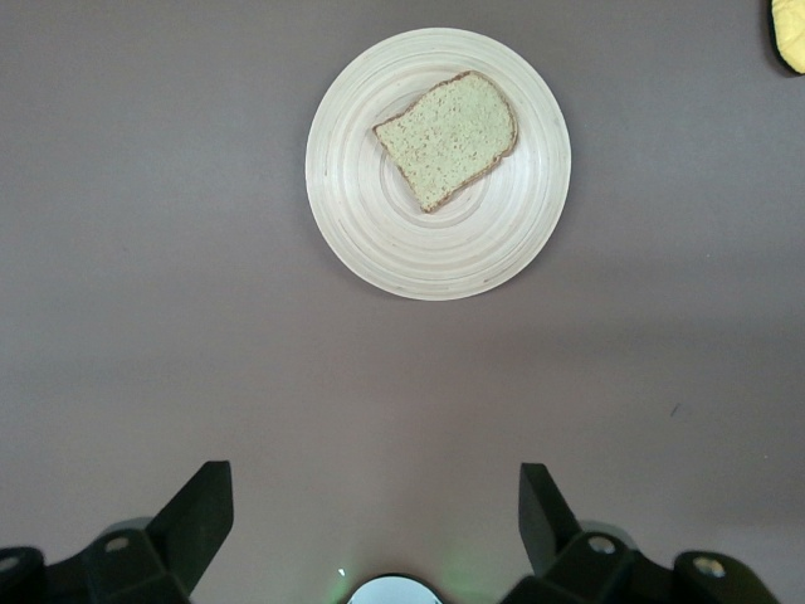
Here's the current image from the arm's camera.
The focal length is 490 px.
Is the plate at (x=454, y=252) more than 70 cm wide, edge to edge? no
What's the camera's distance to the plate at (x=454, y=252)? Approximately 59.5 cm.
